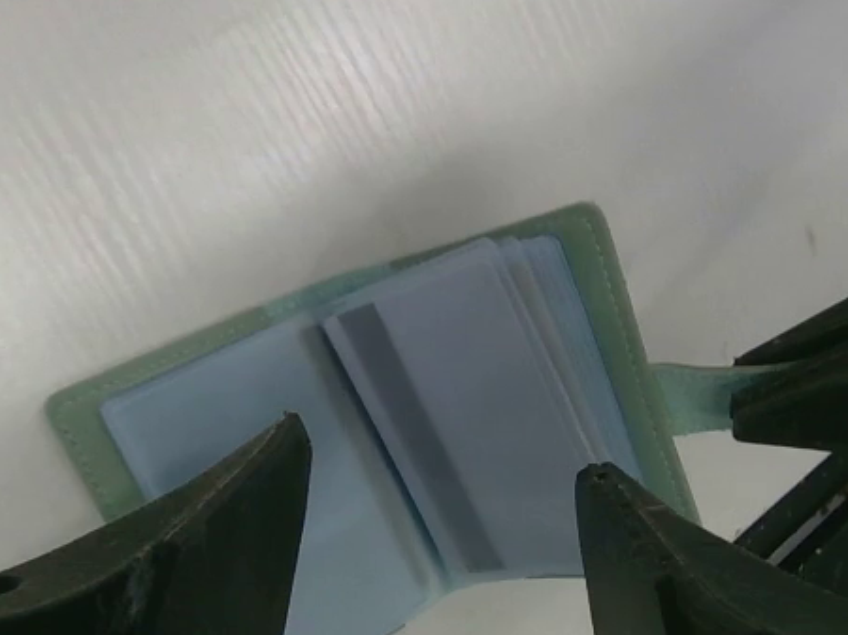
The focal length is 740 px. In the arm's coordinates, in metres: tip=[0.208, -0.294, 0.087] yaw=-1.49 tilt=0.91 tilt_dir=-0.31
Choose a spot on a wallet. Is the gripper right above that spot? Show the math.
Wallet: pixel (458, 377)
Spot straight below the gripper: (349, 445)
Gap right in the picture ≈ 0.020 m
Gap up in the picture ≈ 0.019 m
Picture right, in the arm's axes = (cos(yaw), sin(yaw)) = (cos(-1.49), sin(-1.49)) = (0.081, -0.997)
Picture up, in the arm's axes = (-sin(yaw), cos(yaw)) = (0.997, 0.081)
Move = gap right * picture right + gap up * picture up = 0.020 * (0.081, -0.997) + 0.019 * (0.997, 0.081) = (0.021, -0.018) m
New position = tip + move = (0.208, -0.294) + (0.021, -0.018) = (0.229, -0.312) m
Distance to move = sqrt(0.021^2 + (-0.018)^2) = 0.028 m
Lined up (within 0.02 m)? 0.028 >= 0.02, so no
